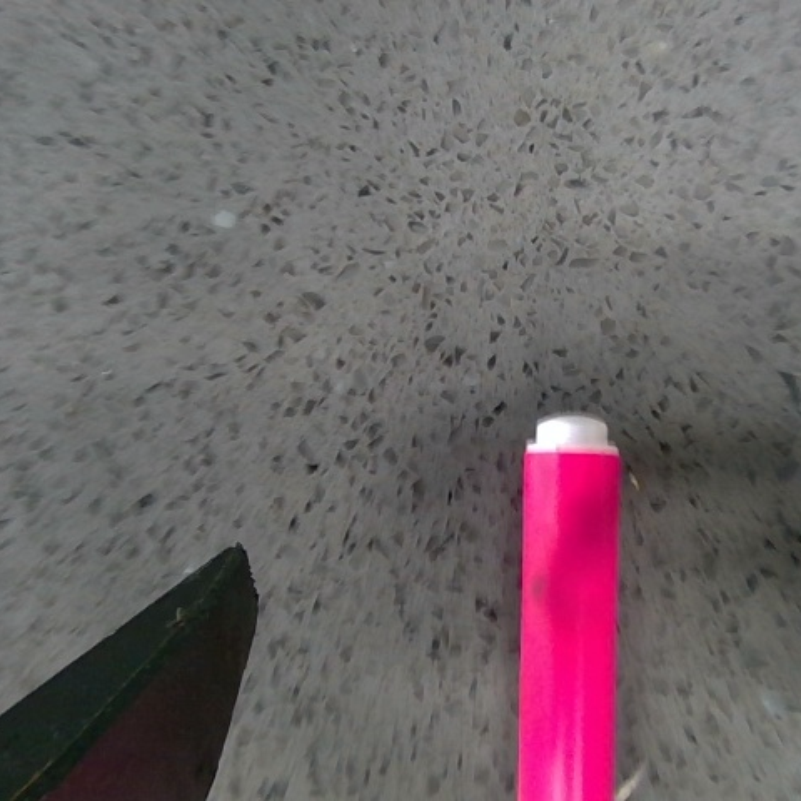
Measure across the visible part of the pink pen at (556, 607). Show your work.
True size ≈ 1.4 cm
Endpoints: (521, 607), (616, 609)
Apparent size = sqrt((616 - 521)^2 + (609 - 607)^2) = 95 px
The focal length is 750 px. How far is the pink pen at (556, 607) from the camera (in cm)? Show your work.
Distance from the camera = focal length * true size / apparent size = 750 * 1.4 / 95 = 11.1 cm
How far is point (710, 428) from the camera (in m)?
0.130
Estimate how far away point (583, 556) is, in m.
0.109
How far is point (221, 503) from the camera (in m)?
0.134
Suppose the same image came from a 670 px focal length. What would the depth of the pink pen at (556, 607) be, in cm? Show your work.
Distance from the camera = focal length * true size / apparent size = 670 * 1.4 / 95 = 9.9 cm
